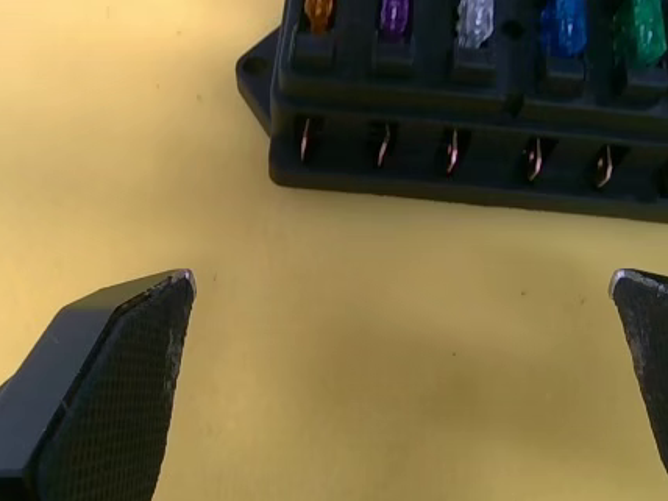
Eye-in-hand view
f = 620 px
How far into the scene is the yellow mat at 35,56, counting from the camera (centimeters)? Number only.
14.5
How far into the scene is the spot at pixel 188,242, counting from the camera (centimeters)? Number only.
12.8
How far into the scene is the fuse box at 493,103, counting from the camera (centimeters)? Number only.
11.3
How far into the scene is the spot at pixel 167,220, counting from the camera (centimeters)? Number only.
12.9
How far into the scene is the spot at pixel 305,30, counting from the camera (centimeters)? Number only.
11.2
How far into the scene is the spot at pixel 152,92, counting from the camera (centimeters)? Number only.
14.2
